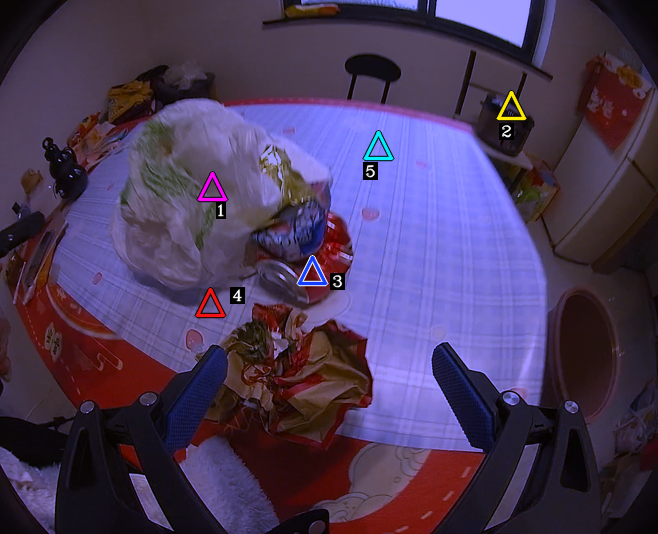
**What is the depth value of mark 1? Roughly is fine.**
21 cm

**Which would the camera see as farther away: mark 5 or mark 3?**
mark 5

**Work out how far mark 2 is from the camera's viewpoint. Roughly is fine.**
73 cm

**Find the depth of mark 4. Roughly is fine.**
28 cm

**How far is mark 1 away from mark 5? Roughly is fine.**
33 cm

